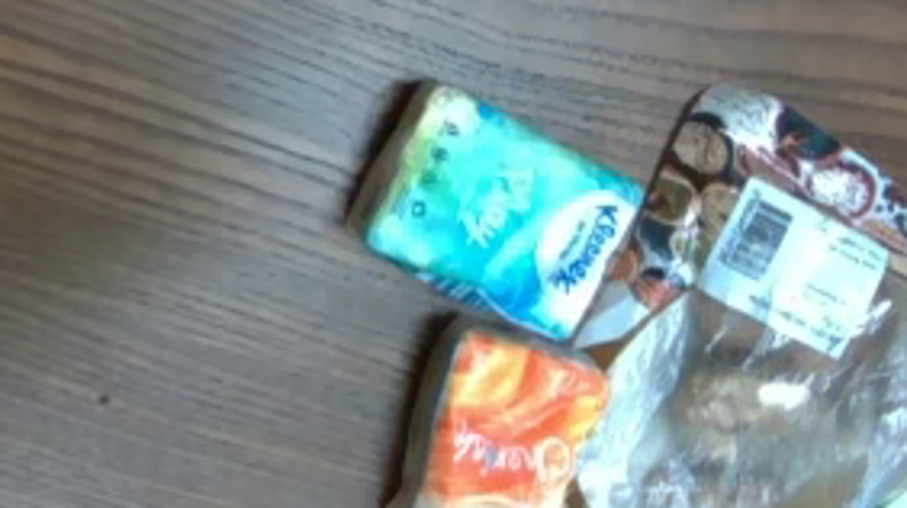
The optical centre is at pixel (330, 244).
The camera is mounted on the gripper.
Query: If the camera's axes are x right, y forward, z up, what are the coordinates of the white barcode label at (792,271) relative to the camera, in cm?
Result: (14.4, 32.5, -0.8)
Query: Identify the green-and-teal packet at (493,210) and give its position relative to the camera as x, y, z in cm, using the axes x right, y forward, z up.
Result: (4.8, 30.7, 1.0)
